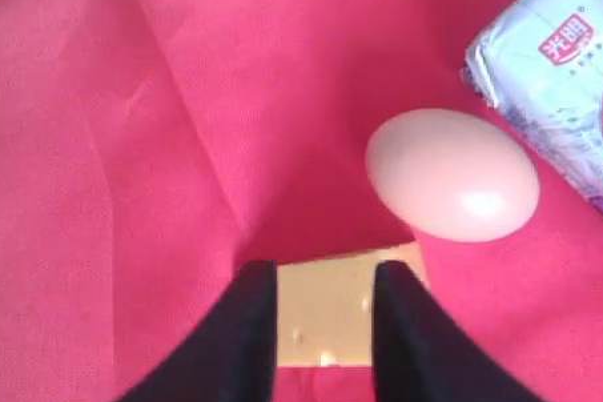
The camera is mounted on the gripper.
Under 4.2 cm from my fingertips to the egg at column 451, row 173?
no
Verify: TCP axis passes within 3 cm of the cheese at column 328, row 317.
no
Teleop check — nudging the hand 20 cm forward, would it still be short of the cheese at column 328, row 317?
no
